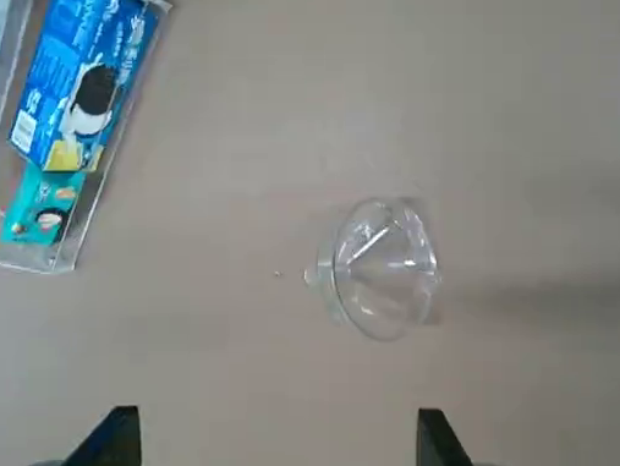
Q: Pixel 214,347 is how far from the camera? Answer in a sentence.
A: It's roughly 49.7 centimetres from the lens.
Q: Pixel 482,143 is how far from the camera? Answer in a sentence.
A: It's roughly 38.5 centimetres from the lens.
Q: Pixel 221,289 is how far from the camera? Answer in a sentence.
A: It's roughly 48.4 centimetres from the lens.
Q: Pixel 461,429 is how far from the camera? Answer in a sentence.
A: It's roughly 41.8 centimetres from the lens.
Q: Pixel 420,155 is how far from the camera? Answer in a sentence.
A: It's roughly 40.3 centimetres from the lens.
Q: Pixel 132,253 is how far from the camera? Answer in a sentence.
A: It's roughly 51.8 centimetres from the lens.
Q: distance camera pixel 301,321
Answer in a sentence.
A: It's 45.8 centimetres away.
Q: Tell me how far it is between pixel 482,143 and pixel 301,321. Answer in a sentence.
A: I'd say 22.7 centimetres.
